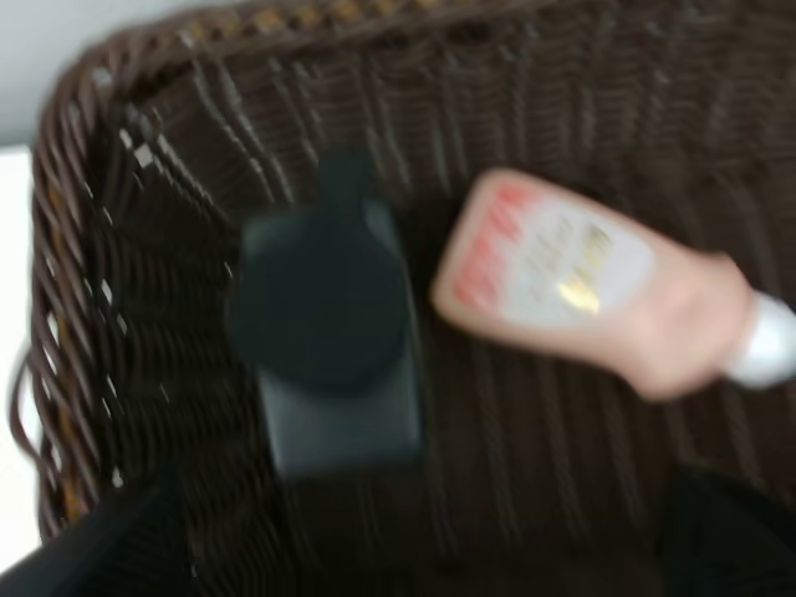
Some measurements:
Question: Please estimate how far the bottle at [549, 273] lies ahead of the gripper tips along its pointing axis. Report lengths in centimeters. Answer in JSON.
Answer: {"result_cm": 9.3}

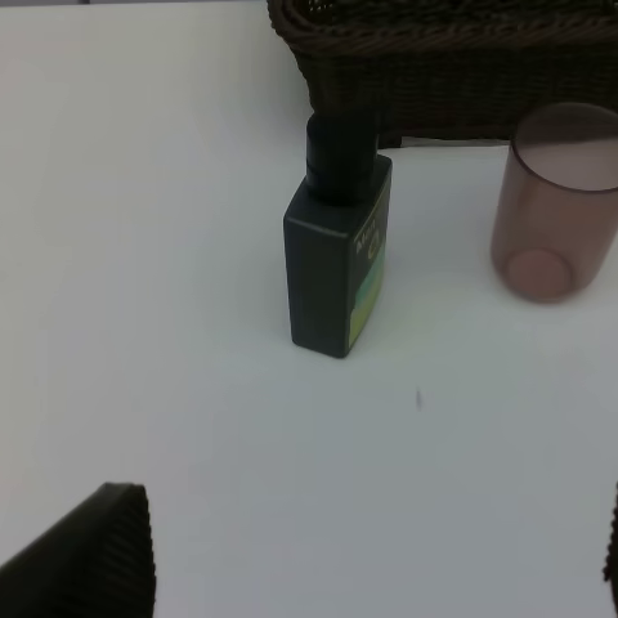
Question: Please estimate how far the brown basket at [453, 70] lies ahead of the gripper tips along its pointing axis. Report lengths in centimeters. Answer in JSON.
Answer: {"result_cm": 38.7}

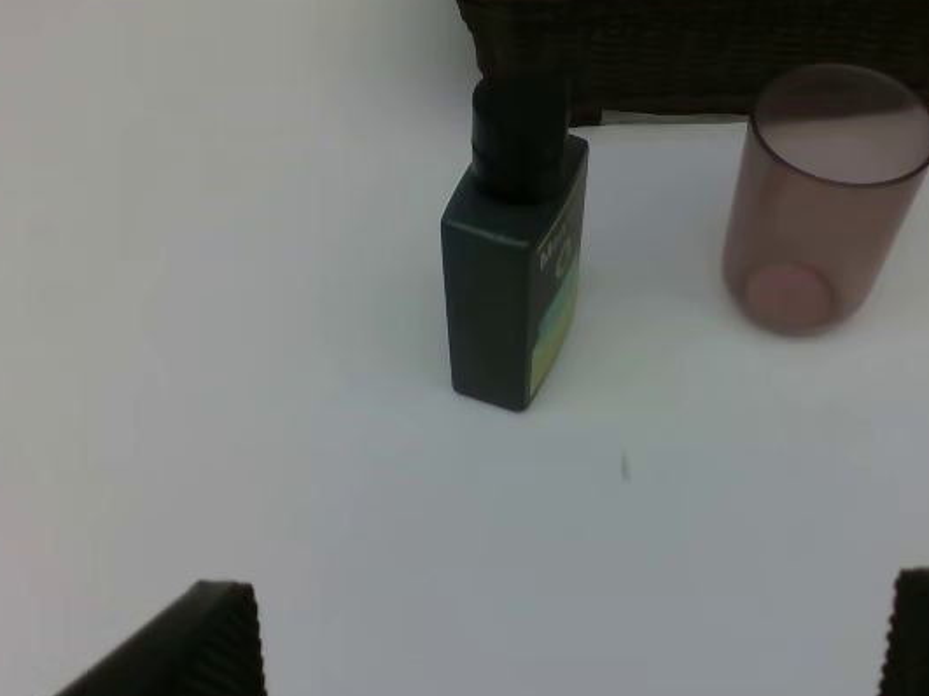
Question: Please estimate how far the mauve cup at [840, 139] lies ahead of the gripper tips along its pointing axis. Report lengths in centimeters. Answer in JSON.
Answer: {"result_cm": 31.1}

